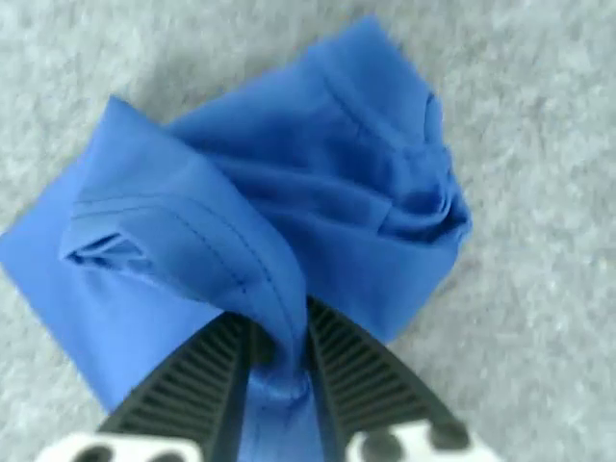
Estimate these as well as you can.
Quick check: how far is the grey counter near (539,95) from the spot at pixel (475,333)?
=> About 0.105 m, straight-line.
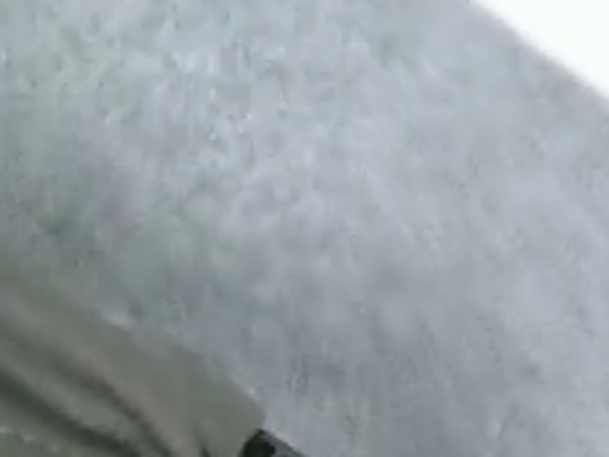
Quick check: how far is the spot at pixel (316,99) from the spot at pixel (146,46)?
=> About 0.076 m, straight-line.
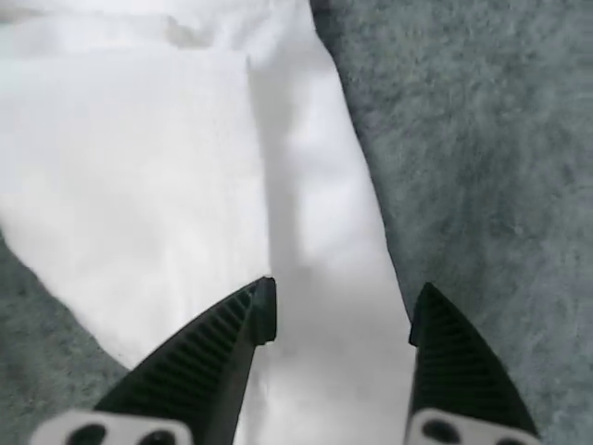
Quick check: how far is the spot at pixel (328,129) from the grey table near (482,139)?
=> About 0.060 m, straight-line.
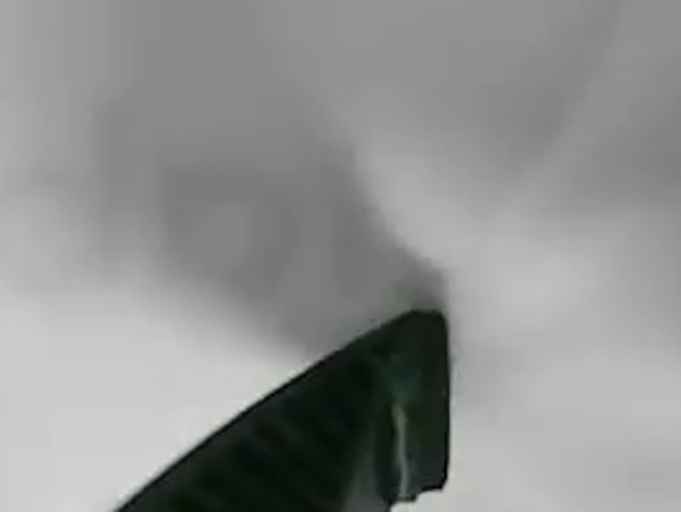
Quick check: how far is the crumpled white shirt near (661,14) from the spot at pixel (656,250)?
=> About 0.029 m, straight-line.
